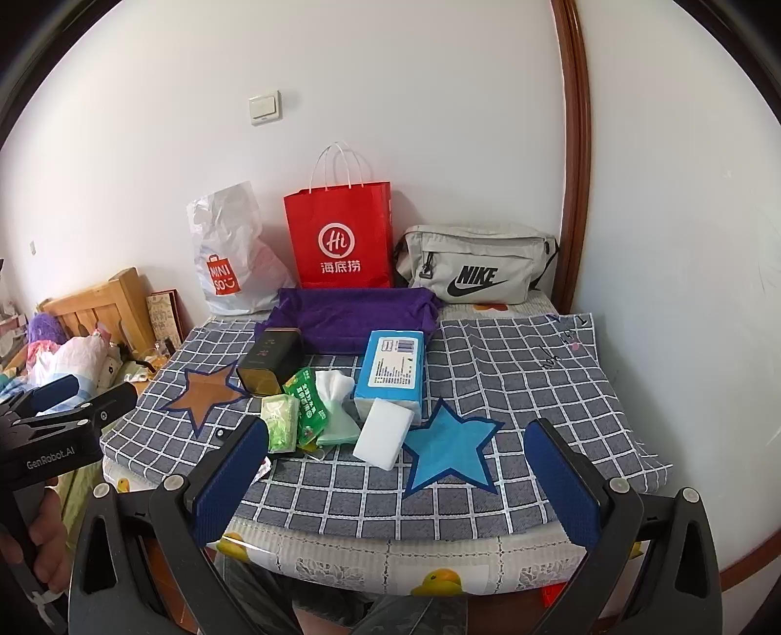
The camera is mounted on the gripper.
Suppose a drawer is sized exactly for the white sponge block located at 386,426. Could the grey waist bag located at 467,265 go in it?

No.

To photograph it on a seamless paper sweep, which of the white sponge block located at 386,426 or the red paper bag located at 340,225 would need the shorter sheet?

The white sponge block.

